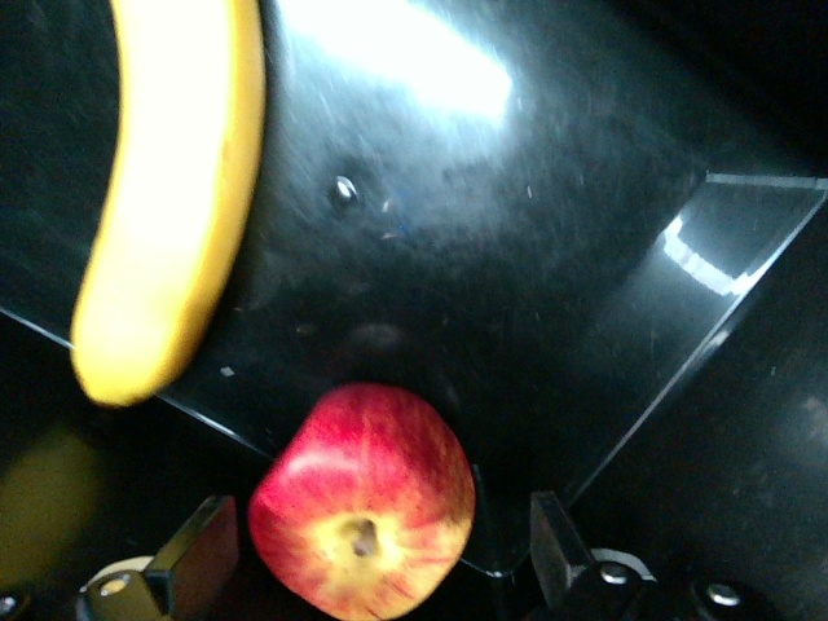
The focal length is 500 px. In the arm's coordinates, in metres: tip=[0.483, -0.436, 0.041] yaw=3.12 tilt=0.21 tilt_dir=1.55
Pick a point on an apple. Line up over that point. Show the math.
Apple: pixel (364, 516)
Where the gripper would land: (386, 505)
Gap right in the image ≈ -0.005 m
Gap up in the image ≈ 0.008 m, ignoring height (the point only appears below the landing spot because of the viewpoint)
Image right, in the arm's axes = (cos(yaw), sin(yaw)) = (cos(3.12), sin(3.12)) = (-1.000, 0.022)
Image up, in the arm's axes = (-sin(yaw), cos(yaw)) = (-0.022, -1.000)
Move = gap right * image right + gap up * image up = -0.005 * (-1.000, 0.022) + 0.008 * (-0.022, -1.000) = (0.005, -0.008) m
New position = tip + move = (0.483, -0.436) + (0.005, -0.008) = (0.488, -0.444) m
Length of the move = sqrt(0.005^2 + (-0.008)^2) = 0.009 m
Lined up to begin with (within 0.02 m)? 0.009 < 0.02, so yes
